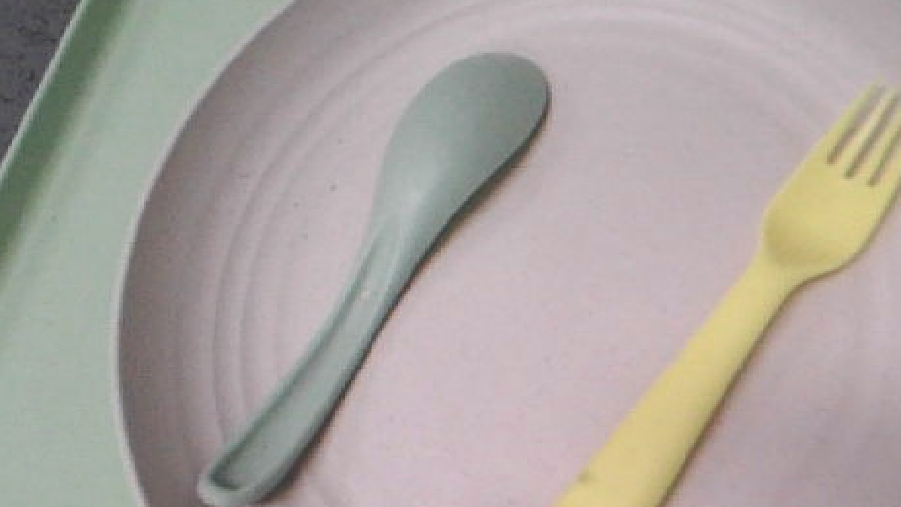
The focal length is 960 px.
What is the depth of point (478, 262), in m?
0.26
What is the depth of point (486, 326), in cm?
25.4
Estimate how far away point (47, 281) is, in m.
0.29
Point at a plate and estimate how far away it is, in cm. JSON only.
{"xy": [703, 43], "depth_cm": 26.9}
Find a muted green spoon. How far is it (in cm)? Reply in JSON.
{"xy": [482, 108], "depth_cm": 26.2}
